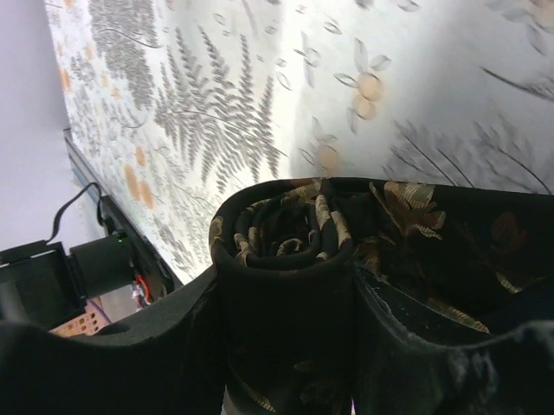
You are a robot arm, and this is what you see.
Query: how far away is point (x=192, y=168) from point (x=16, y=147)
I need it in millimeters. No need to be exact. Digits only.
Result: 476
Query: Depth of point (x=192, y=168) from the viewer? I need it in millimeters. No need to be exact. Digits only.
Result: 272
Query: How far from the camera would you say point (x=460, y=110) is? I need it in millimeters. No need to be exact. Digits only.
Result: 111
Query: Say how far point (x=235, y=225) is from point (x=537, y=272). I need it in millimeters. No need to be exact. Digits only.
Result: 93
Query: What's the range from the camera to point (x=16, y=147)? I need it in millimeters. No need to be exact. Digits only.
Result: 594
